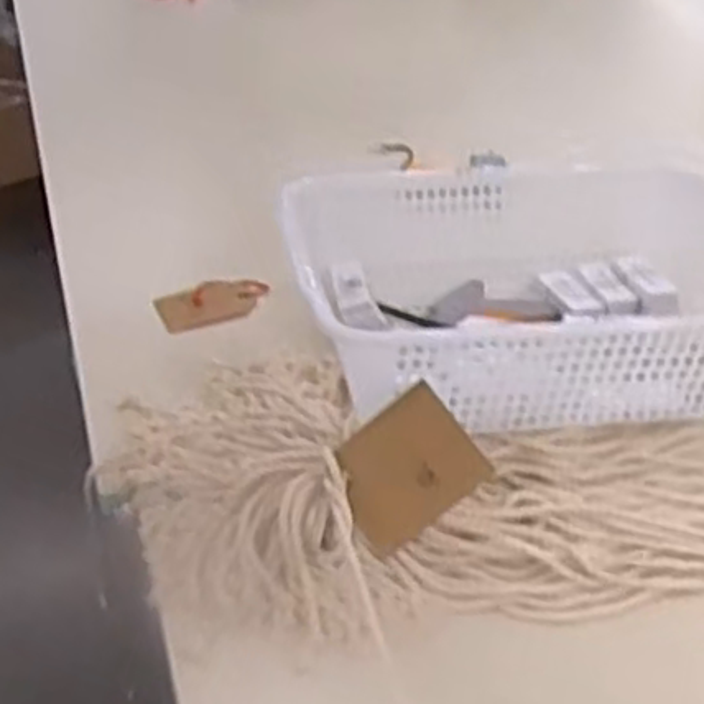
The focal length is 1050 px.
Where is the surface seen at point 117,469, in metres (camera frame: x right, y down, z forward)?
(-0.197, 0.099, 0.867)

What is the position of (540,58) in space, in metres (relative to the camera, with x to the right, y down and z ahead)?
(0.340, -0.531, 1.931)

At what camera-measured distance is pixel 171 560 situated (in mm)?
800

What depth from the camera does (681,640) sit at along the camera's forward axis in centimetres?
79.8

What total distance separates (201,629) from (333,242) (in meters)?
0.438

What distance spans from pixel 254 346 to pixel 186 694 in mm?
383

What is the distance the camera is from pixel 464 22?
1856 mm

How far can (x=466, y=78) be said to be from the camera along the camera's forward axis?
1861 mm

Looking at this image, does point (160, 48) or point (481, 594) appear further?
point (160, 48)

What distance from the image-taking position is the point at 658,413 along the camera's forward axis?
0.894m

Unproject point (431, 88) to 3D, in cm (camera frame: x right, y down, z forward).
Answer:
(13.6, -45.5, 182.5)

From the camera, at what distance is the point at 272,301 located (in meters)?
1.071

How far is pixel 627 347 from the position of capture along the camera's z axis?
87.5 centimetres

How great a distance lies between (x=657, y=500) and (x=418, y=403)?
22.0cm

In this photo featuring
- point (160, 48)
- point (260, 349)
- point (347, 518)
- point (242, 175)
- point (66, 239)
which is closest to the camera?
point (347, 518)

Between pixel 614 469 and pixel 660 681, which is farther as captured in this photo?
pixel 614 469

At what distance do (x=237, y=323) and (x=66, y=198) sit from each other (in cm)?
32.3

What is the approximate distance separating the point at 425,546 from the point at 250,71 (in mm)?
1072

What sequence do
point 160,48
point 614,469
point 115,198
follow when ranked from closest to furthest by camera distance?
point 614,469, point 115,198, point 160,48

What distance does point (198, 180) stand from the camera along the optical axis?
1.379 metres

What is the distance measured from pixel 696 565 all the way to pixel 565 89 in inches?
49.92

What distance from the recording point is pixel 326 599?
2.539 feet

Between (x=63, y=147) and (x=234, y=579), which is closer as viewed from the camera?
(x=234, y=579)
